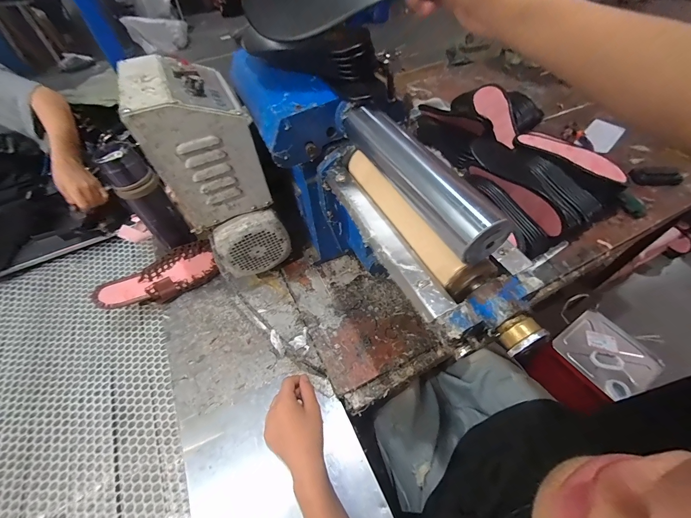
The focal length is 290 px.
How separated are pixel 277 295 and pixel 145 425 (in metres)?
0.314

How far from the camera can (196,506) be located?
407 mm

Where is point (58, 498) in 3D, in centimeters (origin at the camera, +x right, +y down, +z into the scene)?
(-43.6, 36.5, 44.4)

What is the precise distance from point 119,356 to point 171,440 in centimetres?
21.3

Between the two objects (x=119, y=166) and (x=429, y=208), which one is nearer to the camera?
(x=429, y=208)

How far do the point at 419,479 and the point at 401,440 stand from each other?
0.196ft

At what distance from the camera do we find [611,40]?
0.827 feet

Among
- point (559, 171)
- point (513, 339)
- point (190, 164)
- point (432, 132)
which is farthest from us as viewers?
point (432, 132)

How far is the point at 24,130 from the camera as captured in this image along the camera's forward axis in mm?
779

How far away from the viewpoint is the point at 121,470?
1.534ft

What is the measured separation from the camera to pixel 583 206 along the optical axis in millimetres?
627

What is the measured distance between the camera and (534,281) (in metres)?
0.292

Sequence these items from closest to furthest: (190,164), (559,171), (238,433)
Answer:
1. (190,164)
2. (238,433)
3. (559,171)

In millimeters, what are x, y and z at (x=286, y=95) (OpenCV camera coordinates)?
(-81, -226, 403)

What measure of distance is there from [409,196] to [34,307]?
2.752 ft

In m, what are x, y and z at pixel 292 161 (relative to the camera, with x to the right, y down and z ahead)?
(-0.077, -0.142, 0.424)

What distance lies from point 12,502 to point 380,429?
0.577 m

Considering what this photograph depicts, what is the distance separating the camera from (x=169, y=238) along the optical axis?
63.7cm

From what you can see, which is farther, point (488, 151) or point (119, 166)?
point (488, 151)

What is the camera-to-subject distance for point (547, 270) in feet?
1.944

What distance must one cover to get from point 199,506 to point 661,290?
1848mm

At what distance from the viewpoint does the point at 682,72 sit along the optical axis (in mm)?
231

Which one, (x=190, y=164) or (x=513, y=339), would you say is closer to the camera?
(x=513, y=339)
